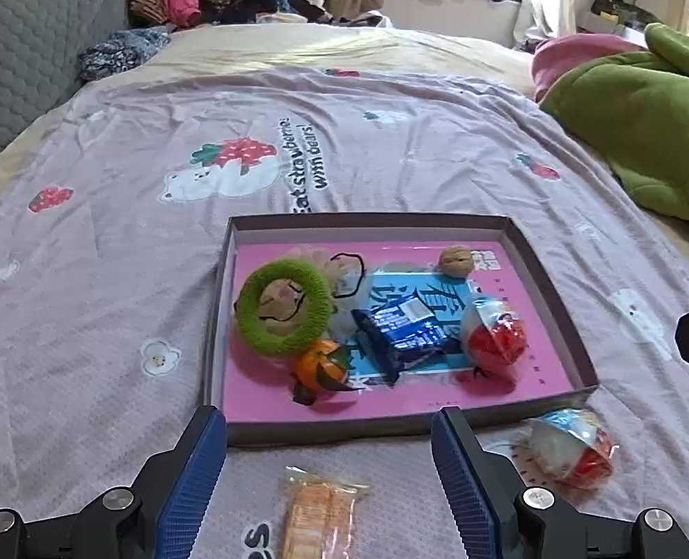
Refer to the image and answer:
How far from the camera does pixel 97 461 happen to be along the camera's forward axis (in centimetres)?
24.0

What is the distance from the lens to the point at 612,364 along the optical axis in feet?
1.11

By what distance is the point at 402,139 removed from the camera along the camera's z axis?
621mm

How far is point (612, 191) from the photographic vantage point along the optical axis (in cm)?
55.8

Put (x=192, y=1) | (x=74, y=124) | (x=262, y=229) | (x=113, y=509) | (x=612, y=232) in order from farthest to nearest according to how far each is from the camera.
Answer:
(x=192, y=1) > (x=74, y=124) > (x=612, y=232) > (x=262, y=229) > (x=113, y=509)

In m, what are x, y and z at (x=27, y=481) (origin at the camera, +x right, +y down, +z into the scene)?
(-0.228, 0.142, 0.218)

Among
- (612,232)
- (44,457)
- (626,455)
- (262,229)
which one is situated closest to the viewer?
(44,457)

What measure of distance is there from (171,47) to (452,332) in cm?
129.5

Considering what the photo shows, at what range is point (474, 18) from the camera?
2390 millimetres

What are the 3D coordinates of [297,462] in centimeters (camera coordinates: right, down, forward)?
(-3.1, 12.2, 26.6)

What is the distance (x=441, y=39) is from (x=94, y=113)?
1.20 meters

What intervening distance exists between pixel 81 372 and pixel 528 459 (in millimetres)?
351

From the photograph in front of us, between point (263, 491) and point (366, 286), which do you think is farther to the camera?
point (366, 286)

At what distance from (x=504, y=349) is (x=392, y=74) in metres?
0.79

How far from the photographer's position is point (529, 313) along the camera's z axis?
1.246 ft

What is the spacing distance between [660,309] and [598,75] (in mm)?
508

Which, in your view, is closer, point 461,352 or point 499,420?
point 499,420

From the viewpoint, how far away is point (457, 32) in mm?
2457

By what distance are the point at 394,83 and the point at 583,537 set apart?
2.777 ft

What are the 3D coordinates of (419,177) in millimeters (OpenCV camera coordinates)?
(99, -135, 547)

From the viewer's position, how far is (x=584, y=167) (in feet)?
1.94

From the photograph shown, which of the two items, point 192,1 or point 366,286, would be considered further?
point 192,1

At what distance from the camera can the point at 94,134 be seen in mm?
602
